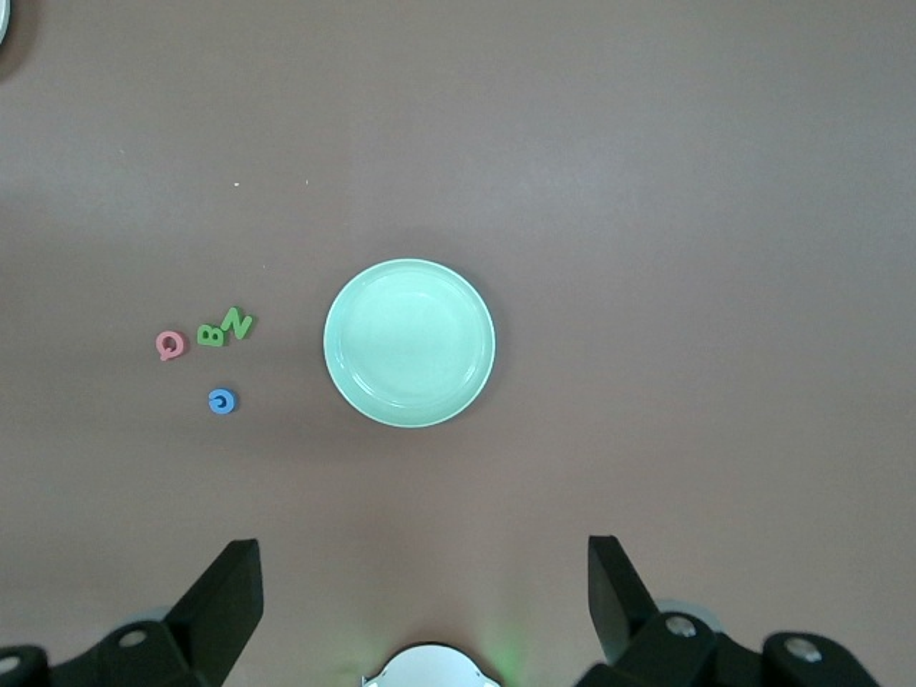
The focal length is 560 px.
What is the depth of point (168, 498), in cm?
70.0
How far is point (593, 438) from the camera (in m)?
0.69
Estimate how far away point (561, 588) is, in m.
0.72
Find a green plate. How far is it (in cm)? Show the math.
Pixel: (410, 344)
Edge pixels: (324, 343), (495, 343)
Size in pixels = 495 - 324 = 171 px
True size ≈ 19.9 cm
Depth = focal length × true size / size in pixels = 560 × 19.9 / 171 = 65.2 cm
